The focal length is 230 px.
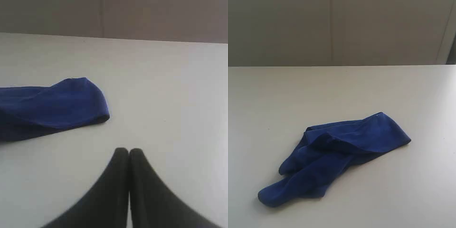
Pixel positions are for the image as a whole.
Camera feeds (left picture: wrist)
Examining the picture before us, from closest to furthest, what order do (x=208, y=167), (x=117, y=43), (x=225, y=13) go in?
(x=208, y=167)
(x=117, y=43)
(x=225, y=13)

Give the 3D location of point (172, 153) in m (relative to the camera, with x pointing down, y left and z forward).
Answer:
(0.057, -0.085, 0.339)

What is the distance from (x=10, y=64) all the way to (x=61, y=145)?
1.130 ft

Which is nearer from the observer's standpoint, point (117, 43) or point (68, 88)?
point (68, 88)

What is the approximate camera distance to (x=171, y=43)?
69.2cm

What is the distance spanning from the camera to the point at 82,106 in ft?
1.36

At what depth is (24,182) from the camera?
0.31 m

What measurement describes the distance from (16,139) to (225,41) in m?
1.00

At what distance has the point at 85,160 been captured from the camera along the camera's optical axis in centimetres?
33.5

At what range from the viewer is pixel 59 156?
343 mm

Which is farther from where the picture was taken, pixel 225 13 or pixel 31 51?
pixel 225 13

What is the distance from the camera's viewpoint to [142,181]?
0.08 metres

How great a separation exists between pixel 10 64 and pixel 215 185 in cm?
53.4

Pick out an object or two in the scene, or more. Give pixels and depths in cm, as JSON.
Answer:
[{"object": "towel", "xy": [47, 106], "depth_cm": 40.0}]

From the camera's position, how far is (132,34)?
103.5 centimetres

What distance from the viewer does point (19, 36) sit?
77.1cm

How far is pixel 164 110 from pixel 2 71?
0.39 metres

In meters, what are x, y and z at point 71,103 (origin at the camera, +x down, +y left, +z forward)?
(-0.019, 0.074, 0.415)
